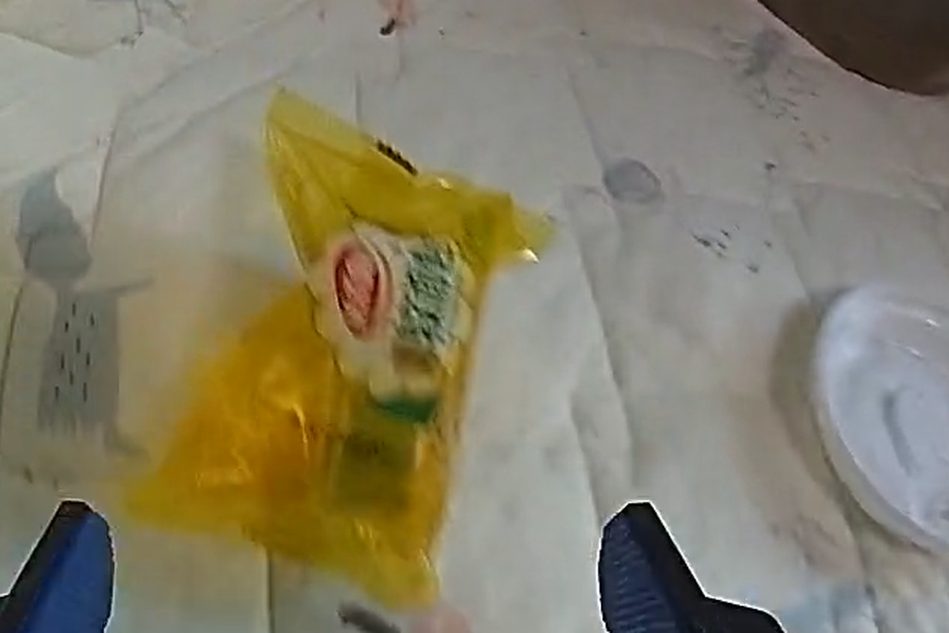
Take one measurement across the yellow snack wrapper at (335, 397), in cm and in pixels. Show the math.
Actual size ≈ 8.8 cm
Edges: (279, 555), (417, 171)
Size in the image = √((417 - 279)² + (555 - 171)²) = 408 px
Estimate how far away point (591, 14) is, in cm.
35.3
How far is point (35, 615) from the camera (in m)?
0.087
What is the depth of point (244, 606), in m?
0.194
